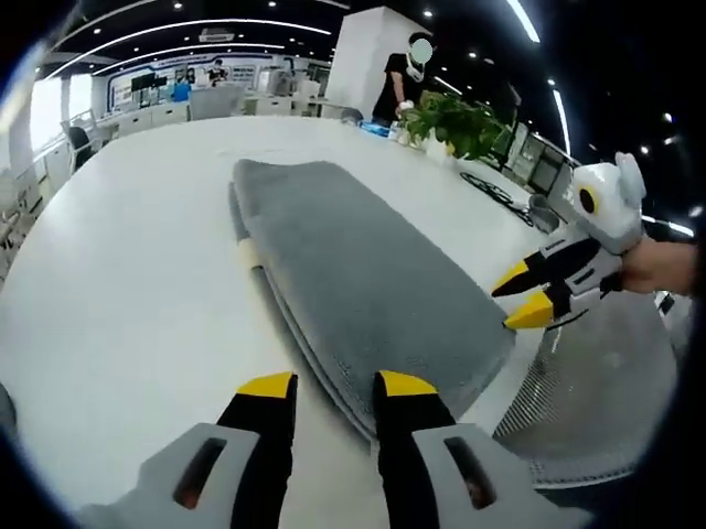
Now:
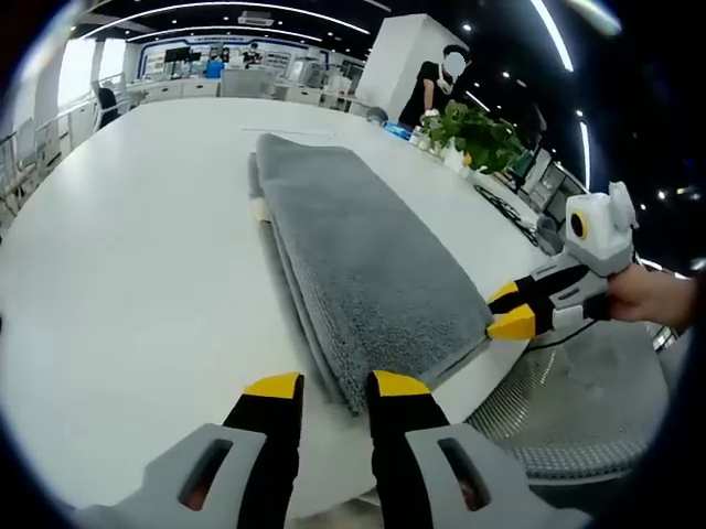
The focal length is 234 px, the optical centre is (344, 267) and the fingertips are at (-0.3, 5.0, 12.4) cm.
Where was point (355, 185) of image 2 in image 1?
[342, 199]
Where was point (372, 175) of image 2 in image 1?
[357, 185]
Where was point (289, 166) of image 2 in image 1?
[271, 192]
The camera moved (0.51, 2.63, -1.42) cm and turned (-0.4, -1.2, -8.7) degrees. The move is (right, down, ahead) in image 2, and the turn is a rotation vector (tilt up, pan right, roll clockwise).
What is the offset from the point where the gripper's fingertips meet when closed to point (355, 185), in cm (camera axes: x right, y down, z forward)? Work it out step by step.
In image 1: (342, 199)
Lens distortion: too large to triangulate
Depth by eye ≈ 27.9 cm
Right of the camera ≈ 1.4 cm
Down from the camera ≈ -10.2 cm
From the fingertips = (right, down, depth) − fingertips = (1.4, -10.2, 27.9) − (-0.3, 5.0, 12.4) = (1.7, -15.2, 15.5) cm
Between the fingers? no
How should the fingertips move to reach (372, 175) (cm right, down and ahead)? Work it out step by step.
In image 1: (357, 185)
Lens distortion: too large to triangulate
Depth by eye ≈ 31.7 cm
Right of the camera ≈ 4.0 cm
Down from the camera ≈ -13.2 cm
From the fingertips = (right, down, depth) − fingertips = (4.0, -13.2, 31.7) − (-0.3, 5.0, 12.4) = (4.3, -18.2, 19.3) cm
Between the fingers? no
